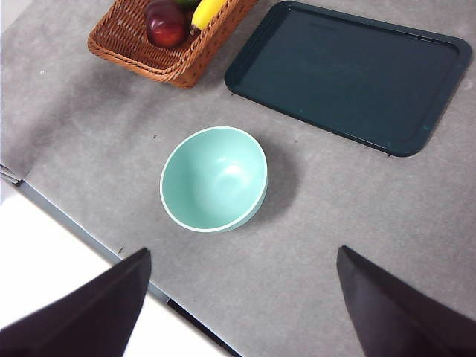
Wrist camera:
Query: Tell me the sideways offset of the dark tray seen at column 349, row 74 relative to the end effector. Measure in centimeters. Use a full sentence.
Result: Centering the tool tip on the dark tray seen at column 349, row 74 calls for a sideways translation of 13 cm right.
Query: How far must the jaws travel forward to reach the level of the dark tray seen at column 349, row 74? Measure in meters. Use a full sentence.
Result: The forward distance from the fingertips along the gripper's axis to the dark tray seen at column 349, row 74 is 0.32 m.
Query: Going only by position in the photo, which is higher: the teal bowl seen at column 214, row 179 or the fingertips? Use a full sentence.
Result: In the photo, the teal bowl seen at column 214, row 179 appears higher than the fingertips.
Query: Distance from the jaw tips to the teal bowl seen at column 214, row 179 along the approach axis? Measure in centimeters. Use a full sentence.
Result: Projected onto the approach axis, the distance from the fingertips to the teal bowl seen at column 214, row 179 comes to 26 cm.
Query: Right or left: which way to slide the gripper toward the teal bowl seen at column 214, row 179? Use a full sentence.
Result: Relative to the end effector, the teal bowl seen at column 214, row 179 falls on the left.
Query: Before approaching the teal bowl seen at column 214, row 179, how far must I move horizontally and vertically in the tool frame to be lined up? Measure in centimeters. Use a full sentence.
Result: The sideways and vertical offset from the gripper's axis to the teal bowl seen at column 214, row 179 is 3 cm left and 7 cm down.
